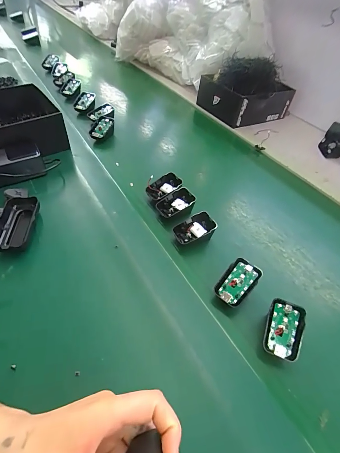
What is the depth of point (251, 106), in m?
0.785
